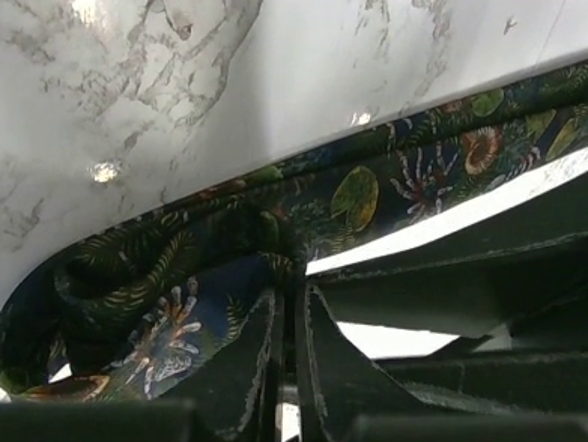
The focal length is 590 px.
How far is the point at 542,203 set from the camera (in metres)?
0.14

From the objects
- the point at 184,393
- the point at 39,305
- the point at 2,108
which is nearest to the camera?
the point at 184,393

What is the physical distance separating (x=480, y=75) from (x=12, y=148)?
14.8 centimetres

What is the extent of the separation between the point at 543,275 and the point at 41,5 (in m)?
0.12

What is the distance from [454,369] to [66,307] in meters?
0.09

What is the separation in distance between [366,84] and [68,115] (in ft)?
0.27

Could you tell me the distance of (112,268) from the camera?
14.0cm

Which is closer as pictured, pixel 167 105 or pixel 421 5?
pixel 167 105

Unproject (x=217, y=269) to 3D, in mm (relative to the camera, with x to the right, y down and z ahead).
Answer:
(-19, 12, 146)

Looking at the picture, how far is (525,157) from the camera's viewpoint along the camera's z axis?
23.0cm

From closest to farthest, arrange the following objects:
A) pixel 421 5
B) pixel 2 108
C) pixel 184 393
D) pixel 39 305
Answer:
pixel 184 393, pixel 2 108, pixel 39 305, pixel 421 5

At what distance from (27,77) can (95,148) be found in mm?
23

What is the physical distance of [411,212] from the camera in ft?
0.67

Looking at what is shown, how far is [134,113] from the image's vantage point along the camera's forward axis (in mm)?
128

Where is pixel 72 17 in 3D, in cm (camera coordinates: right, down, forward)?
(-4.0, -3.7, 10.6)

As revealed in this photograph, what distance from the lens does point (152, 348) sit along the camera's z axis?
13.2 cm

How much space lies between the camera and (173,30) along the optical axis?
0.12 meters

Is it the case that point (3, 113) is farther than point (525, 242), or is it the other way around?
point (525, 242)

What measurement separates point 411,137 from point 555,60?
0.08 m

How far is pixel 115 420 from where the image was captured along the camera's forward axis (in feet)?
0.11

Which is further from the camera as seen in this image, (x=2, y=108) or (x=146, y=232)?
(x=146, y=232)

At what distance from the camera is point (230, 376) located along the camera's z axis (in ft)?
0.29

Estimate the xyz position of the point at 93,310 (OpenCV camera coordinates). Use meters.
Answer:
(-0.044, 0.020, 0.129)
